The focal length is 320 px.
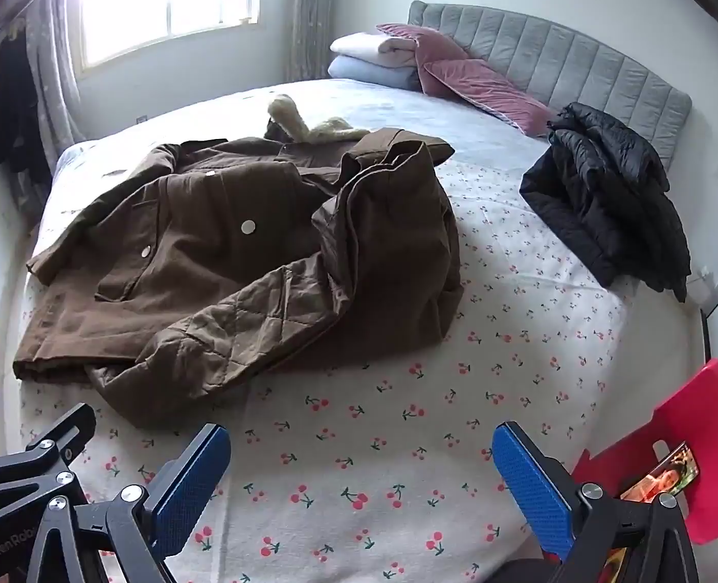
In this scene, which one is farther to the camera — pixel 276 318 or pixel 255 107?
pixel 255 107

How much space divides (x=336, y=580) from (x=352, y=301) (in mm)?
214

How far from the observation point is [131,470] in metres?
0.18

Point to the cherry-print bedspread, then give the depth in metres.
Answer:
(362, 487), 0.199 metres

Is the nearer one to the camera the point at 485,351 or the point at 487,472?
the point at 487,472

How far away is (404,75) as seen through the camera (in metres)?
1.36

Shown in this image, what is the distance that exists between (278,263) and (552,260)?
0.40 m

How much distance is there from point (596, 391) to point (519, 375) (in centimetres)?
11.3

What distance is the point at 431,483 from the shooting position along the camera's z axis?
20.4 centimetres

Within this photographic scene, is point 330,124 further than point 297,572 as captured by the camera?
Yes

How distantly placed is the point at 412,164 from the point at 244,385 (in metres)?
0.24

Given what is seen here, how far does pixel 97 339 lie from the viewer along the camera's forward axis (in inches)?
8.69

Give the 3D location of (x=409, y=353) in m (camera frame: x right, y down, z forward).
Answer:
(0.048, 0.058, 0.290)

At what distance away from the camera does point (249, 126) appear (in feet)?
2.38

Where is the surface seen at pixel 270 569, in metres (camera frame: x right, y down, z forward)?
(-0.062, 0.185, 0.145)

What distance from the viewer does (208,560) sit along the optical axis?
0.14 meters

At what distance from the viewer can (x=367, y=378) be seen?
0.27 meters

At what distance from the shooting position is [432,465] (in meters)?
0.21
